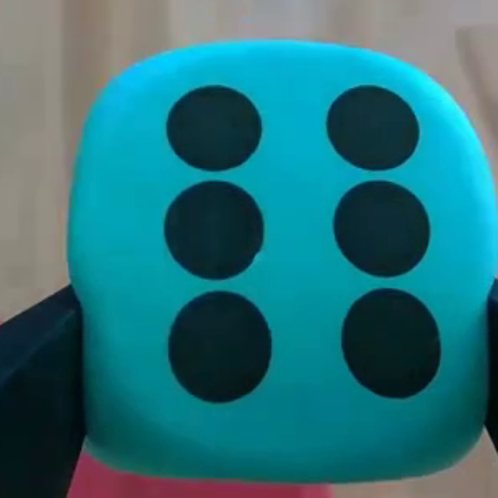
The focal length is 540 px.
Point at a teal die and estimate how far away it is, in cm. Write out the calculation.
Pixel: (283, 237)
Edges: (283, 42), (283, 480)
Size in pixels = 480 - 42 = 438 px
Real size ~ 7.6 cm
Distance from the camera = focal length * real size / size in pixels = 540 * 7.6 / 438 = 9.4 cm
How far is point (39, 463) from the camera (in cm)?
7.5
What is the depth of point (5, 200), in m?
0.33
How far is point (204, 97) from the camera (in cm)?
9.7
